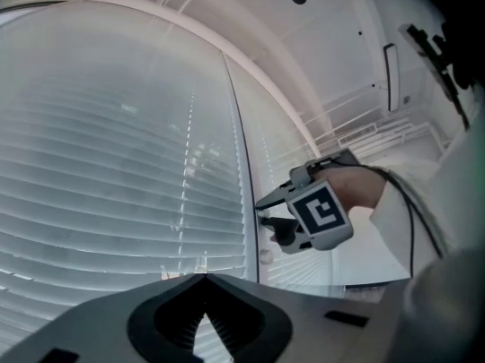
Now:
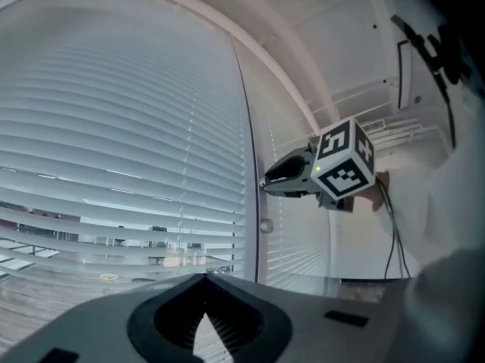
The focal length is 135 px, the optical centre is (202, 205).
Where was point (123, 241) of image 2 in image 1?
hidden
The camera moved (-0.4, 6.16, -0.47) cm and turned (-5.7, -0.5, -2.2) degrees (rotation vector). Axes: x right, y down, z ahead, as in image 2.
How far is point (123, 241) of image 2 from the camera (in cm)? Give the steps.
Match in image 1: hidden, so can't triangulate
Depth ≈ 15.9 cm
